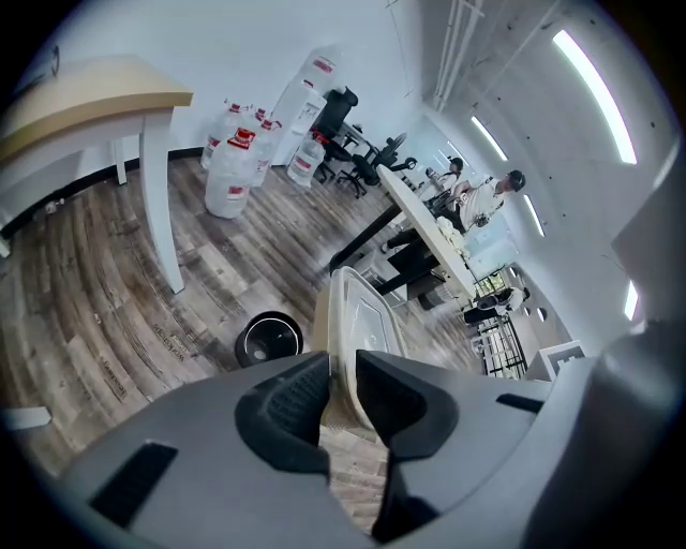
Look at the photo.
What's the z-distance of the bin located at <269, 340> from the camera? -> about 2.4 ft
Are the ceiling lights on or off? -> On
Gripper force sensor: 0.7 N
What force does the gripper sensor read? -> 0.7 N
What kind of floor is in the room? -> Wood-look planks
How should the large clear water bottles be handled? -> Support each bottle from below and keep it upright, as it may be heavy if full.
